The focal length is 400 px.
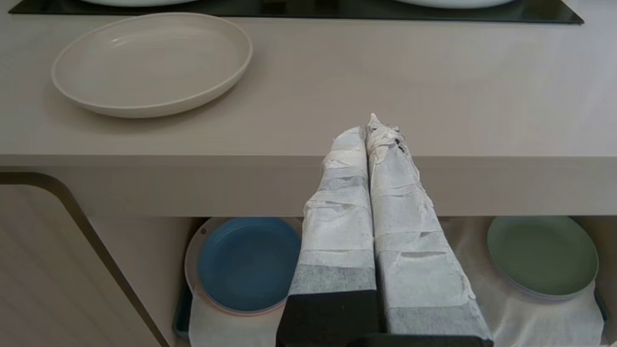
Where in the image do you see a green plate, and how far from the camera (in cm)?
(543, 255), 70.3 cm

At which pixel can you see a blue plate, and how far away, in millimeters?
(246, 261), 730 millimeters

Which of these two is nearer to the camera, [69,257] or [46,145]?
[46,145]

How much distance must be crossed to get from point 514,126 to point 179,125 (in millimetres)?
312

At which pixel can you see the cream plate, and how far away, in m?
(151, 62), 0.437 m

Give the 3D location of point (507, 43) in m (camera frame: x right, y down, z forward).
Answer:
(0.247, -0.162, 0.466)

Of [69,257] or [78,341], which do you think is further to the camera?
[78,341]

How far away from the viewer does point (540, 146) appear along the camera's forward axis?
33.8cm

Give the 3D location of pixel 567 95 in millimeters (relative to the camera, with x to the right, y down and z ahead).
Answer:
(271, -81, 391)

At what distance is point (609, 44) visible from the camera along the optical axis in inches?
18.27

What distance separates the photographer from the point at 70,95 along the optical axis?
0.368m

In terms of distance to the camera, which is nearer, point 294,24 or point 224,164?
point 224,164

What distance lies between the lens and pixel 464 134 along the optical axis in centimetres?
35.0

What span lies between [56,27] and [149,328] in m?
0.420

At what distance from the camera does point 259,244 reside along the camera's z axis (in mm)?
752

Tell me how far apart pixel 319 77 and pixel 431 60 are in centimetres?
13.3

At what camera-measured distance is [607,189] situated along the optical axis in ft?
1.179

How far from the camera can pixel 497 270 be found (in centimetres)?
69.0

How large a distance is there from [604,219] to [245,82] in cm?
67.3

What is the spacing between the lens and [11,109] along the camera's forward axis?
386mm
